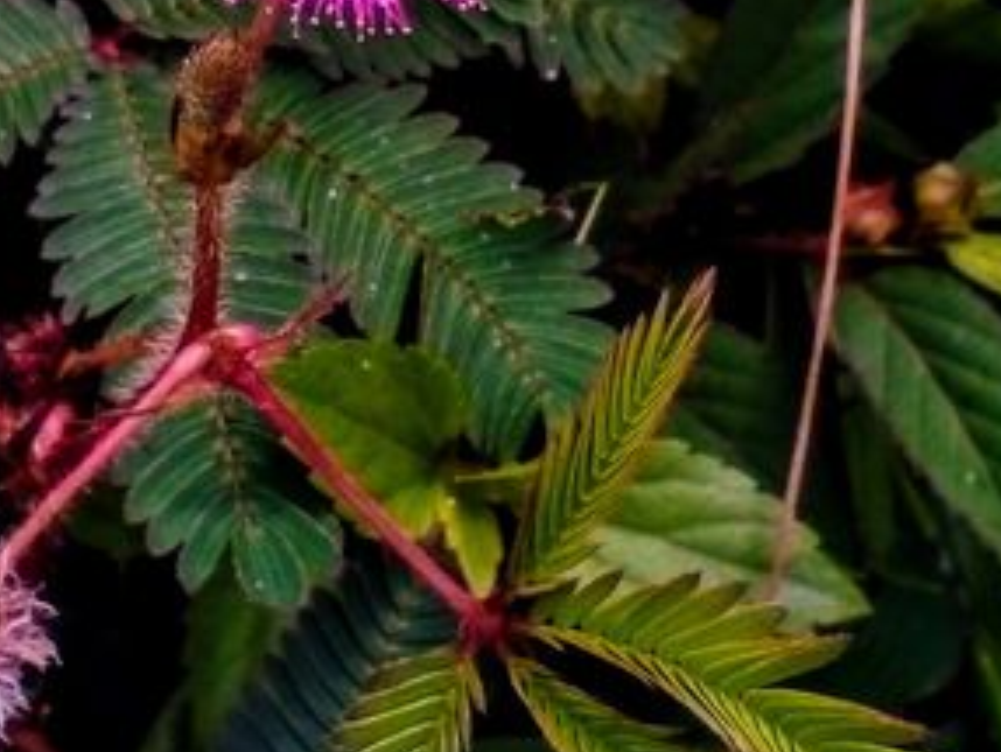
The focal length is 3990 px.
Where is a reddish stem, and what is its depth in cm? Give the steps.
Pixel: (358, 498)
Edge pixels: (218, 344), (495, 641)
Size in the image = √((495 − 218)² + (641 − 344)²) = 406 px
Actual size ≈ 1.8 cm
Distance = focal length × actual size ÷ size in the image = 3990 × 1.8 ÷ 406 = 17.7 cm
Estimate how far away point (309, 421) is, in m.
0.181
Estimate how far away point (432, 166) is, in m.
0.186
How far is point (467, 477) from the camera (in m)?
0.184
